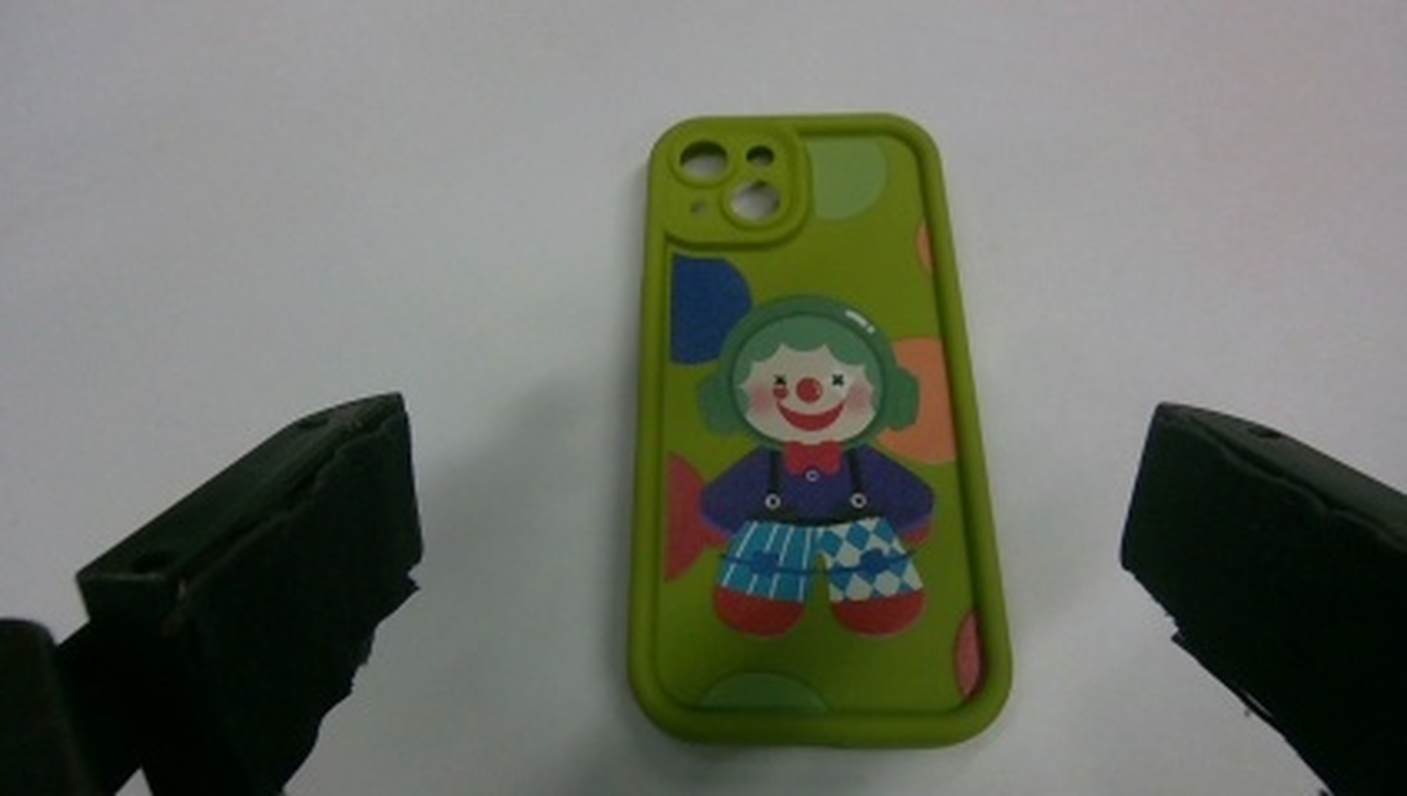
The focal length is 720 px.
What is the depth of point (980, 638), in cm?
14.1
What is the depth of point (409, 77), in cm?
21.7
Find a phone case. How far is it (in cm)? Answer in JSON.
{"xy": [817, 611], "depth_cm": 14.4}
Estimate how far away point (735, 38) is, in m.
0.22
